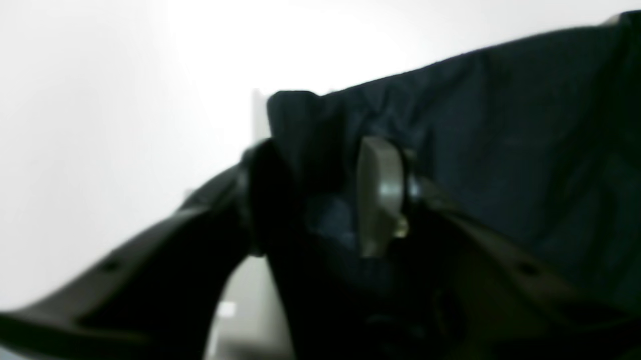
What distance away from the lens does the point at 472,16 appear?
0.151m

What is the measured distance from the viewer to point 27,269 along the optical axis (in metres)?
0.151

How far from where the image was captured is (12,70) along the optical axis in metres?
0.142

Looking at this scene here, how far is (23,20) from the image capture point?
5.54 inches

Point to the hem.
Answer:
(320, 150)

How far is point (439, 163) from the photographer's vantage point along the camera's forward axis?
13.4 centimetres
